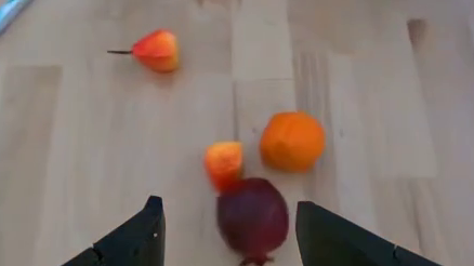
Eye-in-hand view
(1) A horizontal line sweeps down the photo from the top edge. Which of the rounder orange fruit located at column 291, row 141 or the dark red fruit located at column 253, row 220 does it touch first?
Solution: the rounder orange fruit
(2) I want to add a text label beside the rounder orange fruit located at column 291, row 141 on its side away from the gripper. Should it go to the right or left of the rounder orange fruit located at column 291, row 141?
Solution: right
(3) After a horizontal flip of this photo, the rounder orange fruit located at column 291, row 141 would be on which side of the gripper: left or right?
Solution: left
